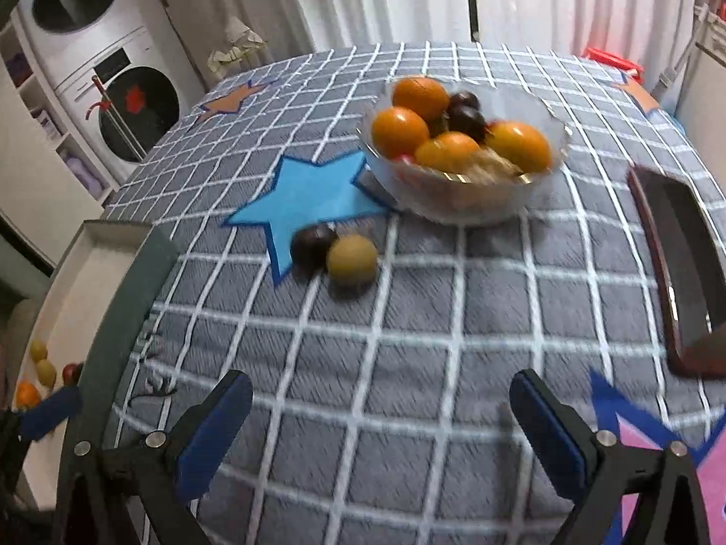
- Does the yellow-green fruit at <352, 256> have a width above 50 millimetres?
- no
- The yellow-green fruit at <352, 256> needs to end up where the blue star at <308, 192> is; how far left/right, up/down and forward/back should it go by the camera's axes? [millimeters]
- 38 millimetres left, then 53 millimetres up, then 61 millimetres forward
